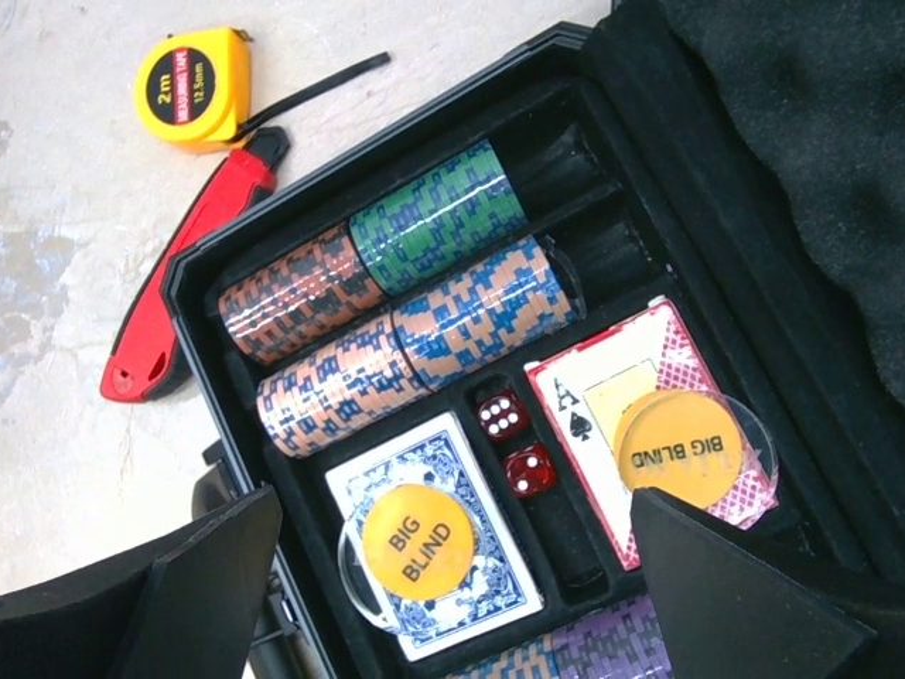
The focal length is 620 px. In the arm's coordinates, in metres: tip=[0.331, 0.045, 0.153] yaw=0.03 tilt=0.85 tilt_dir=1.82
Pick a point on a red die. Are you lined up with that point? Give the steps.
Red die: pixel (526, 466)
Going straight down, the gripper lands at: (523, 455)
Gap right in the picture ≈ 0.001 m
Gap up in the picture ≈ -0.005 m
Picture right, in the arm's axes = (cos(yaw), sin(yaw)) = (cos(0.03), sin(0.03)) = (1.000, 0.030)
Picture up, in the arm's axes = (-sin(yaw), cos(yaw)) = (-0.030, 1.000)
Move = gap right * picture right + gap up * picture up = 0.001 * (1.000, 0.030) + (-0.005) * (-0.030, 1.000) = (0.001, -0.005) m
Target = tip + move = (0.331, 0.045) + (0.001, -0.005) = (0.332, 0.040) m
Length of the move = sqrt(0.001^2 + (-0.005)^2) = 0.005 m
Lined up (within 0.02 m)? 0.005 < 0.02, so yes
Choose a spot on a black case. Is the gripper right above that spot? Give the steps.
Black case: pixel (685, 201)
Going straight down, the gripper lands at: (523, 455)
Gap right in the picture ≈ 0.065 m
Gap up in the picture ≈ 0.094 m
Picture right, in the arm's axes = (cos(yaw), sin(yaw)) = (cos(0.03), sin(0.03)) = (1.000, 0.030)
Picture up, in the arm's axes = (-sin(yaw), cos(yaw)) = (-0.030, 1.000)
Move = gap right * picture right + gap up * picture up = 0.065 * (1.000, 0.030) + 0.094 * (-0.030, 1.000) = (0.062, 0.096) m
Target = tip + move = (0.331, 0.045) + (0.062, 0.096) = (0.393, 0.141) m
Length of the move = sqrt(0.062^2 + 0.096^2) = 0.114 m
Lined up (within 0.02 m)? 0.114 >= 0.02, so no
